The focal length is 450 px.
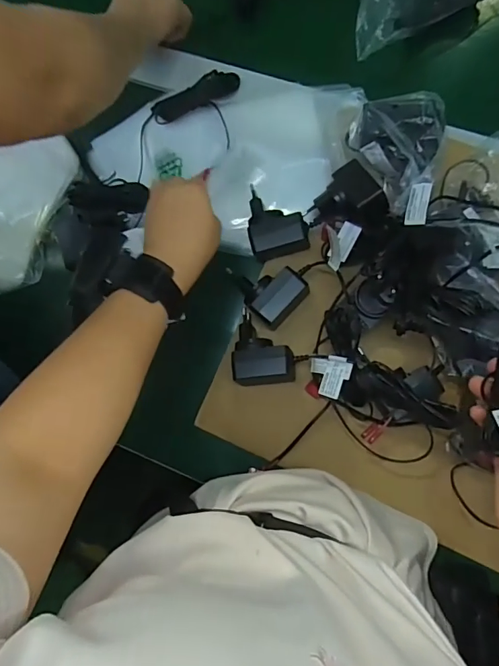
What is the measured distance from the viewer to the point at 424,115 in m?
0.45

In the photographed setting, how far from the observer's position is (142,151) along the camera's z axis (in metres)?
0.53

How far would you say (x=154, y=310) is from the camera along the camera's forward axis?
36.3 cm

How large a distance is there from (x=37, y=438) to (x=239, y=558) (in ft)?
0.48

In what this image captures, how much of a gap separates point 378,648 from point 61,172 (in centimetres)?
53.5

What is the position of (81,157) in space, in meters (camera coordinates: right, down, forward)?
(-0.200, -0.209, 0.540)

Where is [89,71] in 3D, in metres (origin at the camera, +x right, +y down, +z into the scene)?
(-0.116, -0.189, 0.328)

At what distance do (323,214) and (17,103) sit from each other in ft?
0.98

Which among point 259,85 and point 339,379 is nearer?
point 339,379

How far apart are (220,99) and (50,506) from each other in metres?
0.46

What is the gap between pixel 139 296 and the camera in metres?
0.36

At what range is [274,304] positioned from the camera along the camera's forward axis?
451 mm

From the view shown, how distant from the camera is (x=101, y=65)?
347 mm

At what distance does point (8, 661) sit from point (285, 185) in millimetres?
458

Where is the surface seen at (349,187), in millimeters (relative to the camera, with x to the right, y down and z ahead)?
(100, -146, 454)

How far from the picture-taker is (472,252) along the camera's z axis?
407 millimetres

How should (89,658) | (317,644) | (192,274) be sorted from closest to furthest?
(89,658)
(317,644)
(192,274)

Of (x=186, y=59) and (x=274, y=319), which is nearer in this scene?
(x=274, y=319)

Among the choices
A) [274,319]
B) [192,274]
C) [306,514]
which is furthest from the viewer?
[274,319]

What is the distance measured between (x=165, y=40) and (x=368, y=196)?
29.9cm

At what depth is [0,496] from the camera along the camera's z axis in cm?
26.0

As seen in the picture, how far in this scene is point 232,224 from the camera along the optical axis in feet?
1.63
